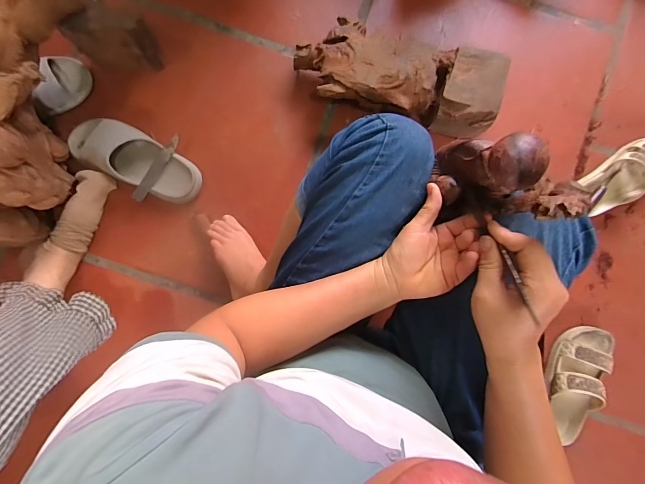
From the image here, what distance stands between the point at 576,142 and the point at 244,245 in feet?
2.255

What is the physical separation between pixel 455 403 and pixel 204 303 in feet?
1.532

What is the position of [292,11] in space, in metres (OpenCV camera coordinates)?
(-0.059, -0.460, 0.711)

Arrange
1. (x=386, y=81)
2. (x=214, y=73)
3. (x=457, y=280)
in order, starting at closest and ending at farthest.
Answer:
(x=457, y=280)
(x=386, y=81)
(x=214, y=73)

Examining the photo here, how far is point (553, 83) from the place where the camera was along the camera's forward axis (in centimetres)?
71.8

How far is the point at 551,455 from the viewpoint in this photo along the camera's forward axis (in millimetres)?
337

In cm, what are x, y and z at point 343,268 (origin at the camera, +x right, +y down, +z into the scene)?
(2.4, 3.2, 41.6)

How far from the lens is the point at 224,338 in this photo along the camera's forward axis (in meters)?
0.370

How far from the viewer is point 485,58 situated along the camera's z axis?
0.625 metres

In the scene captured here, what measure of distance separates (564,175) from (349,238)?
561 mm

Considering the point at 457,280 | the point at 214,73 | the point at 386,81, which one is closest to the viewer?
the point at 457,280

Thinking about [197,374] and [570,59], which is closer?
[197,374]

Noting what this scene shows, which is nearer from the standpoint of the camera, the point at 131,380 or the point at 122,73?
the point at 131,380

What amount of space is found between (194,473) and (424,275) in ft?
0.944

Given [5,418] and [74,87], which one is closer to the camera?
[5,418]

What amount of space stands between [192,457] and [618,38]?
0.989 metres

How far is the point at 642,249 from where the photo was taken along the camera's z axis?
700 millimetres

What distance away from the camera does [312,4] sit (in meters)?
0.703

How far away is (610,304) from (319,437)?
2.362 feet

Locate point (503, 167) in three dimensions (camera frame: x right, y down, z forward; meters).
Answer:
(0.154, -0.063, 0.301)

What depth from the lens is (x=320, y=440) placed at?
24.5cm

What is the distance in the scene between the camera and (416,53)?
2.056 feet

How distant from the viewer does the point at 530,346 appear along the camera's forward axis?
0.320 m
